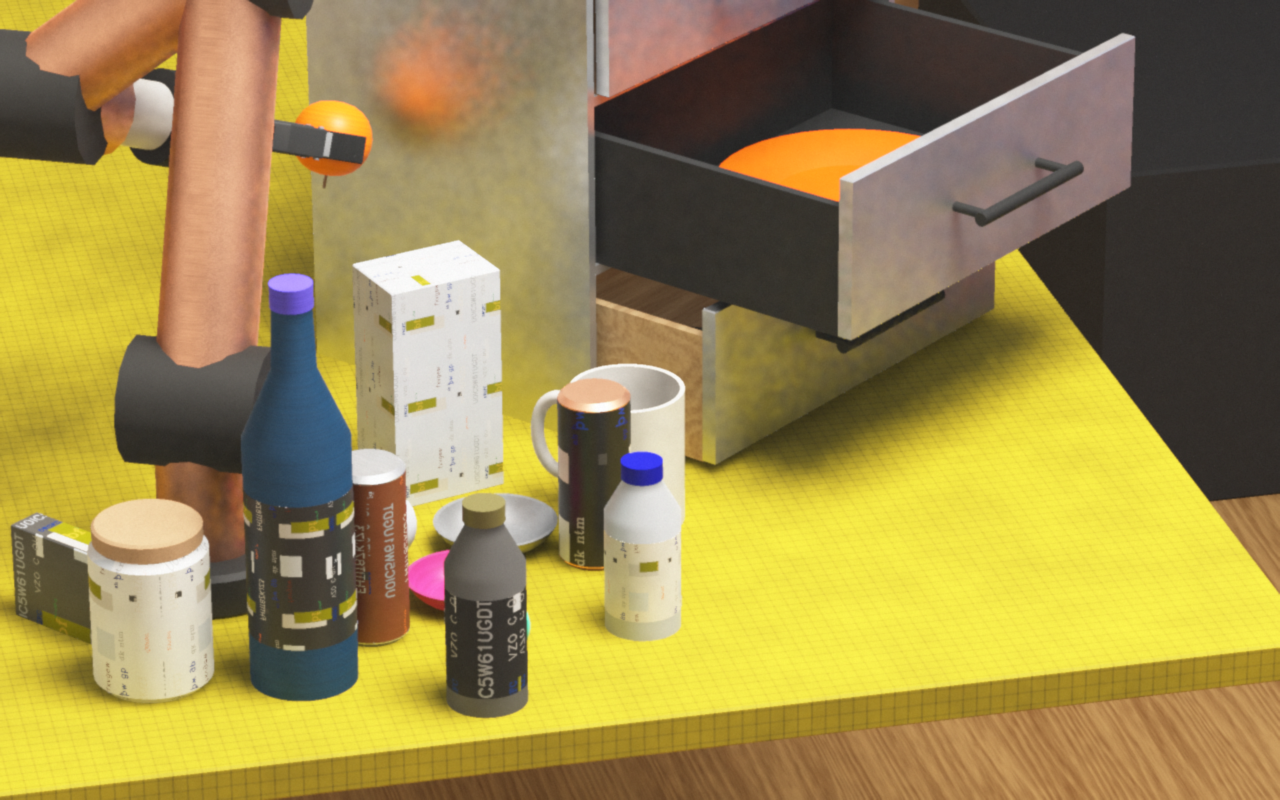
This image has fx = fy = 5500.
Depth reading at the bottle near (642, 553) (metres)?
Approx. 3.88 metres

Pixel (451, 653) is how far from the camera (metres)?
Approx. 3.80 metres

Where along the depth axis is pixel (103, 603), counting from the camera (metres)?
Approx. 3.80 metres

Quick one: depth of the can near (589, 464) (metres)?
Approx. 3.97 metres

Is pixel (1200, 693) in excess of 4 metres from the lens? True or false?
True

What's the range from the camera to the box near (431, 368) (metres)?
Approx. 4.07 metres

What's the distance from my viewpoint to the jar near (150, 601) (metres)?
Approx. 3.79 metres

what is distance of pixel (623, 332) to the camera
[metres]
Approx. 4.17 metres

